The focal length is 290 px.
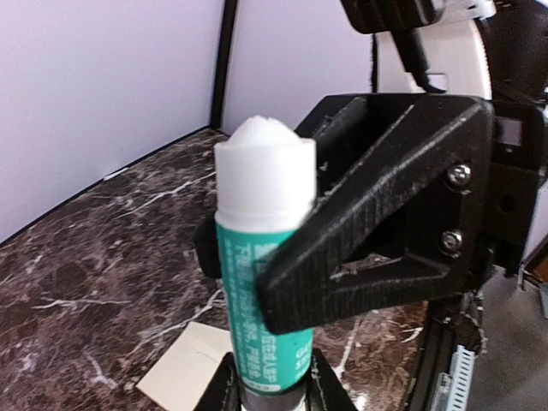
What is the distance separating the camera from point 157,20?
532 millimetres

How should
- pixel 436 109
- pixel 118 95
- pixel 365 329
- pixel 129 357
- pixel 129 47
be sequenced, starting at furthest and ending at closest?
pixel 118 95 > pixel 129 47 > pixel 365 329 > pixel 129 357 > pixel 436 109

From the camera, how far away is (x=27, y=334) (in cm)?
30.5

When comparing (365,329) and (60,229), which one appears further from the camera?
(60,229)

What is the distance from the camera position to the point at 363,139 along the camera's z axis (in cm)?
11.1

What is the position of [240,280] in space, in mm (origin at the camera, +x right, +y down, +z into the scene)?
(-6, 16, 62)

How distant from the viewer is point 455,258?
80 mm

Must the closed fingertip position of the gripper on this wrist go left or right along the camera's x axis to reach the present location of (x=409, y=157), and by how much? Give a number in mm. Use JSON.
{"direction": "right", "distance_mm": 32}

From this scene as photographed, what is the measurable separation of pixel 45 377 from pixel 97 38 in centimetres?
57.7

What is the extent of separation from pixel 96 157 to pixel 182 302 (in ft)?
1.286

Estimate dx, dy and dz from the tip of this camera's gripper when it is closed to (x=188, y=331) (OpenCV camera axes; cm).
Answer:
(-11.3, 12.3, 28.9)

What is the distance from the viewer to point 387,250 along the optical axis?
10.2cm

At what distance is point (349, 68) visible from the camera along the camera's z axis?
24.21 inches

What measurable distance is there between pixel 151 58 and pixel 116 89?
0.370 ft

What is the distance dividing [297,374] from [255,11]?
0.809 m

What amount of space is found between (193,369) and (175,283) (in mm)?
144

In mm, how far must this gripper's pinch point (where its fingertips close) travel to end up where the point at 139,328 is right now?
354

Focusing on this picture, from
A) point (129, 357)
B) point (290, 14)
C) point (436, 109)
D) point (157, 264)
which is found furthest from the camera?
point (290, 14)

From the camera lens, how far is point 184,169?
2.189ft

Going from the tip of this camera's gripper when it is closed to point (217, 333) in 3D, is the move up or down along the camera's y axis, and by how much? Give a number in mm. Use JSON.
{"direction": "down", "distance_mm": 126}

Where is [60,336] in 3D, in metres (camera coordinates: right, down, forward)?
(-0.299, 0.187, 0.323)

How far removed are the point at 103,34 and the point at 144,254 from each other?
1.408 ft

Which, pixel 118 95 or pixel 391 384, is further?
pixel 118 95

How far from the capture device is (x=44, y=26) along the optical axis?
0.330m

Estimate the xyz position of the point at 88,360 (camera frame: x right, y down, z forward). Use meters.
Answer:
(-0.243, 0.210, 0.311)

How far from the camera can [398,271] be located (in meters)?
0.078
